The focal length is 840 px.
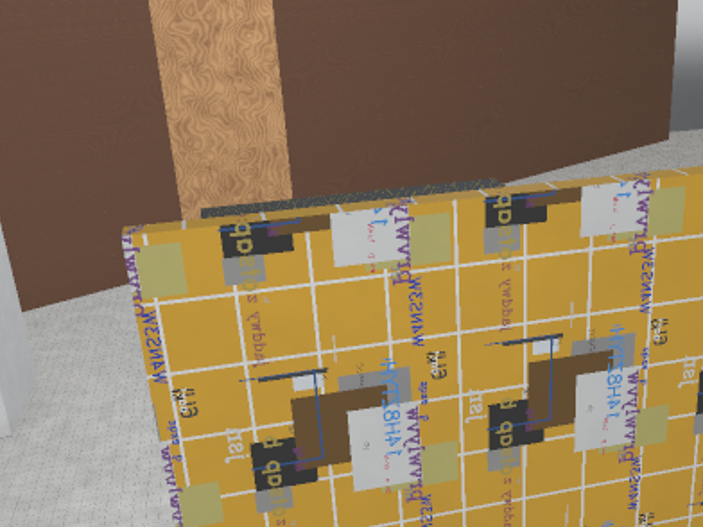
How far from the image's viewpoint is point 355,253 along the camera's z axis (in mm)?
507

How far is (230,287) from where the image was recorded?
50.0 cm

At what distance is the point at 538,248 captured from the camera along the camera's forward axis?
52.7cm

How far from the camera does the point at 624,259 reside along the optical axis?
21.27 inches

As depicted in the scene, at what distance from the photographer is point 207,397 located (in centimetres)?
51.8
